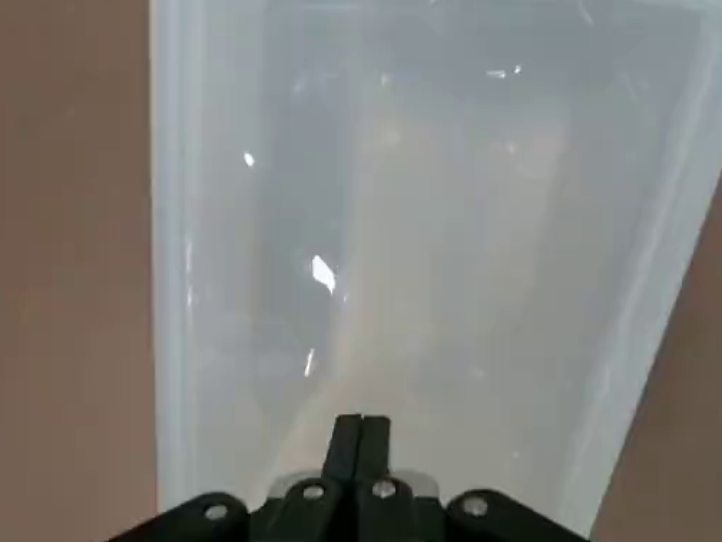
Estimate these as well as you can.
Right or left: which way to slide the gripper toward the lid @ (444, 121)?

right

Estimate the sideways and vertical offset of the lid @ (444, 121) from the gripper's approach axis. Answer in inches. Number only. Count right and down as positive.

1.2, -3.9

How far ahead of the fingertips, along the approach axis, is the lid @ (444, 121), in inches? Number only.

4.2

